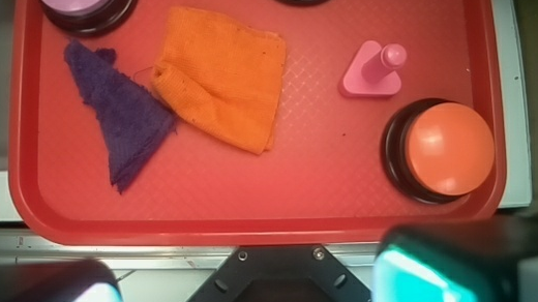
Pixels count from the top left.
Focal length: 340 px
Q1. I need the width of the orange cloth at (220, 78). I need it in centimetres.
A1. 10.1

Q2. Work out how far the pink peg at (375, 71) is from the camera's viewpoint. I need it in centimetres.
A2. 26.5

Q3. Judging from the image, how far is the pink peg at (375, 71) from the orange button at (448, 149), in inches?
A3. 3.2

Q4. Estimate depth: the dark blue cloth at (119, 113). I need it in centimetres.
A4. 28.1

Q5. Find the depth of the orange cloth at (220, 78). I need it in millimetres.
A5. 272

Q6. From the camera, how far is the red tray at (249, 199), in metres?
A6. 0.287

